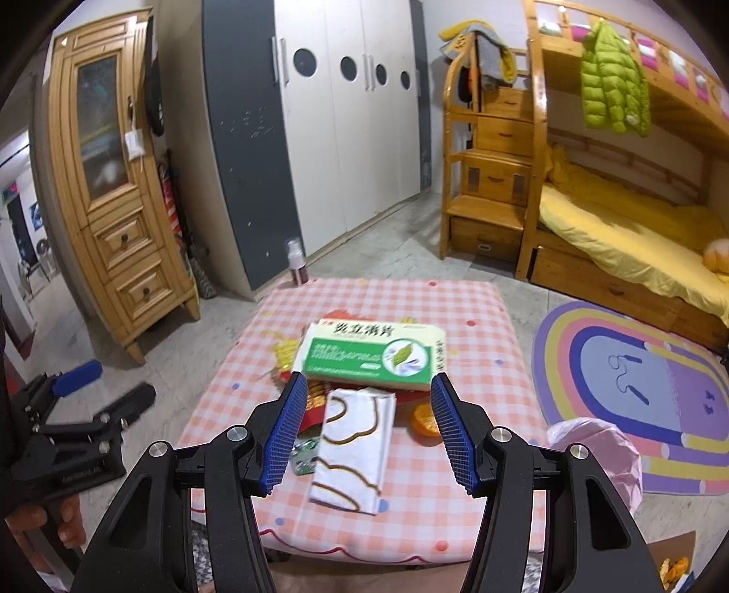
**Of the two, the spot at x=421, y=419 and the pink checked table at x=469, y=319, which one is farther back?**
the pink checked table

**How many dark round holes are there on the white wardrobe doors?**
Four round holes.

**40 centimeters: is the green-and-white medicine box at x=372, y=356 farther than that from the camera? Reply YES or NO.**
NO

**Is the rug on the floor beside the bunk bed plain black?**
No, it's multicoloured, with a purple border.

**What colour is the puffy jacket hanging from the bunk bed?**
The jacket is bright lime green.

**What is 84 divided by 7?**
84 divided by 7 is 12.

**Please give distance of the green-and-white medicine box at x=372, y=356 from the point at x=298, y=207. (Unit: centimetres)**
122.6 centimeters

